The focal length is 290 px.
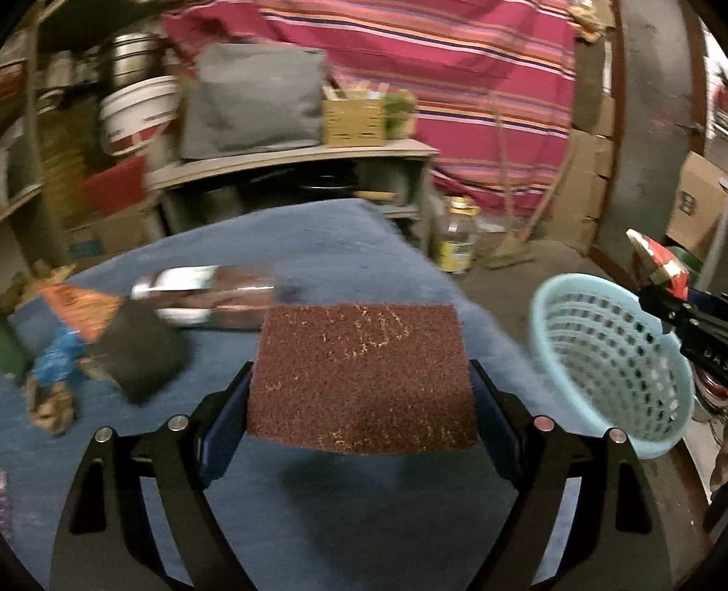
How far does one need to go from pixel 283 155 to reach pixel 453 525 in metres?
0.765

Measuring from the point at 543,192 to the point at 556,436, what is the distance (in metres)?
1.645

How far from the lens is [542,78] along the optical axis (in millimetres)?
900

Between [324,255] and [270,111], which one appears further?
[270,111]

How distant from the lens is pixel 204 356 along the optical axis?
22.3cm

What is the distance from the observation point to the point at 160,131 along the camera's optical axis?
65.4cm

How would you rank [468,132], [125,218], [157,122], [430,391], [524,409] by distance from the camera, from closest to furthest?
[524,409] < [430,391] < [125,218] < [157,122] < [468,132]

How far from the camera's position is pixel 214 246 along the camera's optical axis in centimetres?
36.0

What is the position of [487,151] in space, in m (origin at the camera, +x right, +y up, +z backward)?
(0.571, 0.659, -1.132)

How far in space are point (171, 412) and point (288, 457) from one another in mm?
105

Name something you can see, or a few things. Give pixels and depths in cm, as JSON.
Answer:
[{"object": "jar", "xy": [210, 298], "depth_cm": 22.4}, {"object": "blue table", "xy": [276, 235], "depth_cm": 37.7}]

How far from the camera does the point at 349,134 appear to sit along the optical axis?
67.2 centimetres

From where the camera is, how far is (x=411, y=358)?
0.109 metres

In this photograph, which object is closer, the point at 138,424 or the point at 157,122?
the point at 138,424

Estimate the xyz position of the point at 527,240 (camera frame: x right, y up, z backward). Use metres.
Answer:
(0.913, 0.301, -1.419)

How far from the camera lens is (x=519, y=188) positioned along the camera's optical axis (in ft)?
4.124

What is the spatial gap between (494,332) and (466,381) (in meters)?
0.150

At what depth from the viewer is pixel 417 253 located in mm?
349
